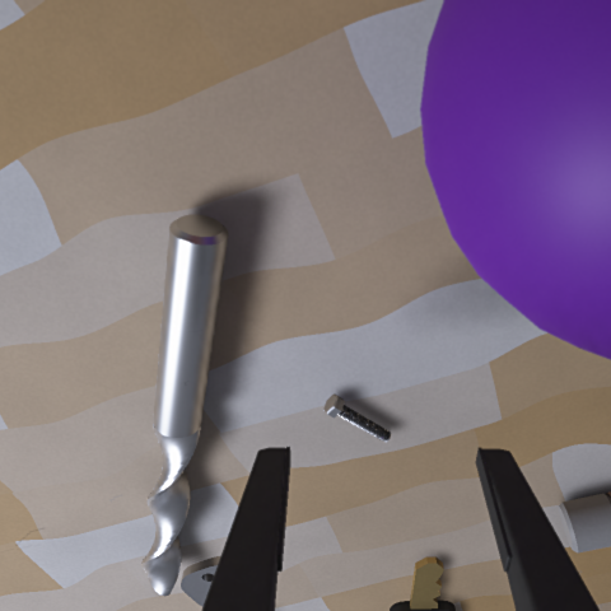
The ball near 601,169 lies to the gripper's right.
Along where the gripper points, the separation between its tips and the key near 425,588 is 0.029m.
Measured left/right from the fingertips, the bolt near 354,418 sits 0.005m to the left.
